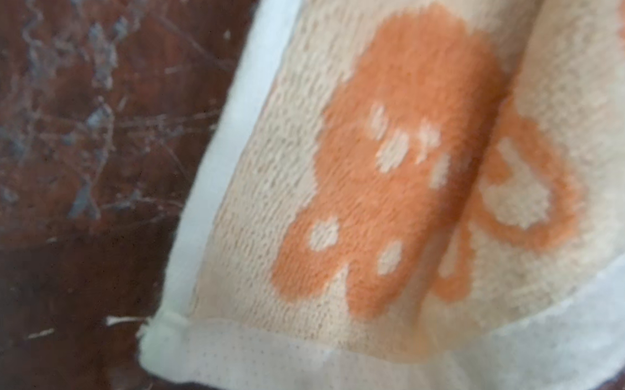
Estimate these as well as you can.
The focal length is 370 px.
What's the camera depth reading for the spot at 284,254? -> 8.1 centimetres
How far into the scene is the spot at 608,177, counting from the camera? -> 7.7 centimetres
distance from camera to the spot at 445,19? -> 8.0 centimetres
Where along the depth axis is the spot at 186,364, counting from the camera? -> 8.0 centimetres
